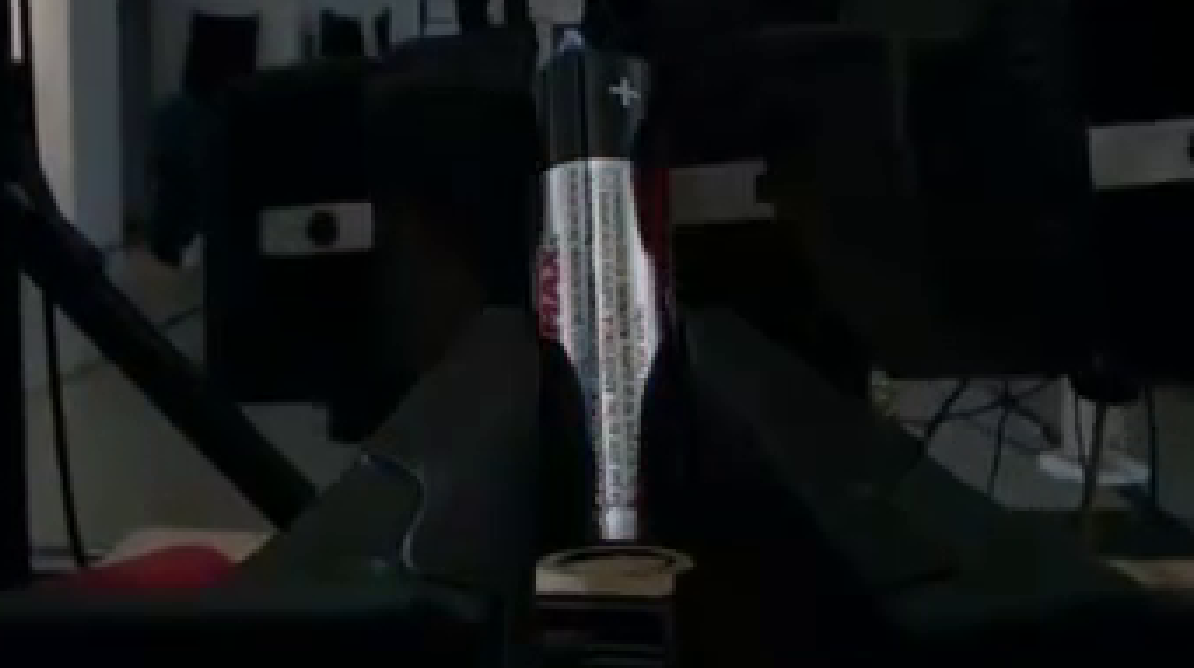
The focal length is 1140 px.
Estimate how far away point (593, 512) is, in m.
0.100
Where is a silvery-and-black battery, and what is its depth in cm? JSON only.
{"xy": [600, 264], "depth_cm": 10.7}
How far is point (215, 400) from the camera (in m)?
0.529
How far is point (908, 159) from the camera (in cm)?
15.4
